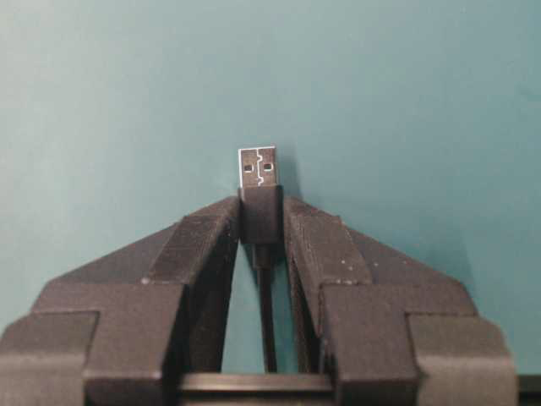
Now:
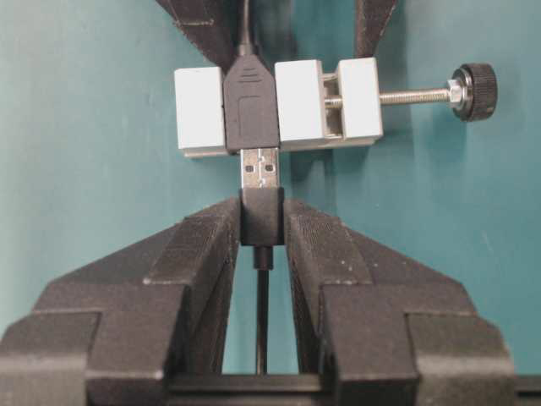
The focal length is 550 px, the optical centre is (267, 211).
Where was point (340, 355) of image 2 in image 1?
on the gripper
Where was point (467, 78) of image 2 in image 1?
out of view
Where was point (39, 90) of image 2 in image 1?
out of view
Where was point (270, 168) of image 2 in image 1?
moved
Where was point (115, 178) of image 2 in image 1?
out of view
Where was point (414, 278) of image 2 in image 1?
on the gripper
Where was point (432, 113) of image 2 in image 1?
out of view
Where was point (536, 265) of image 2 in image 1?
out of view
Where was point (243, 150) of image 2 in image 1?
moved
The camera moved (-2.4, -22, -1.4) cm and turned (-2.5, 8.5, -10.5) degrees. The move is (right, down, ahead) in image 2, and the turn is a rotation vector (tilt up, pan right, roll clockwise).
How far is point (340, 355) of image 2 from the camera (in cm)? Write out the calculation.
In image 1: it moves with the camera, so can't triangulate
Depth ~ 7.0 cm
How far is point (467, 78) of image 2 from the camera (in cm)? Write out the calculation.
In image 1: out of view, so can't triangulate
Depth ~ 15.1 cm
